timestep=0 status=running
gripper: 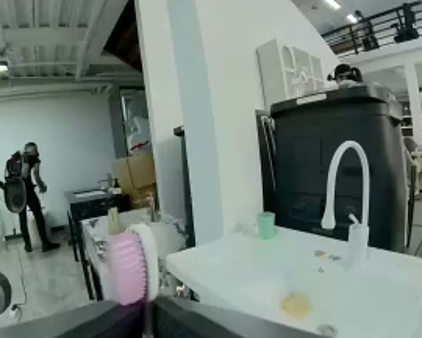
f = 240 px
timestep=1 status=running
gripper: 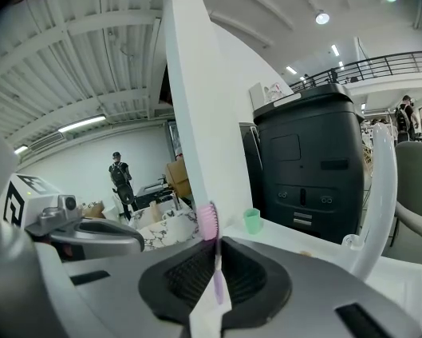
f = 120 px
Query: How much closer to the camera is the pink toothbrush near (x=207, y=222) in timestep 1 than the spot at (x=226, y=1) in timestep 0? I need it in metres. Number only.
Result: 0.858
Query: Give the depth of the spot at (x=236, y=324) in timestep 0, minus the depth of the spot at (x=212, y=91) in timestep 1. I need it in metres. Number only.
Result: -0.407
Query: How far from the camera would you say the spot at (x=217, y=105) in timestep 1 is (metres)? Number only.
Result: 0.492
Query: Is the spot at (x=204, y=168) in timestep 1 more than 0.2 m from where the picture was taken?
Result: yep
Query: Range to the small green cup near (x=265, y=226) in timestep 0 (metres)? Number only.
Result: 0.909
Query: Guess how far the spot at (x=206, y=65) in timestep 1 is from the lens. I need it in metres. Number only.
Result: 0.465
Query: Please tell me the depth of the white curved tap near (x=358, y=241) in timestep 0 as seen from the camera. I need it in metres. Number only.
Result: 0.644
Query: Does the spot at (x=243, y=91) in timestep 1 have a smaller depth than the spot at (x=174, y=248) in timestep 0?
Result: nope
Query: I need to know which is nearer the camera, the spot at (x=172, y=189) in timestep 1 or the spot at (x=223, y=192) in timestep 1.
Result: spot at (x=223, y=192) in timestep 1
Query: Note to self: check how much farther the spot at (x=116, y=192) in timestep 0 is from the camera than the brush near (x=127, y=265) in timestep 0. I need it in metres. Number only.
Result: 1.772
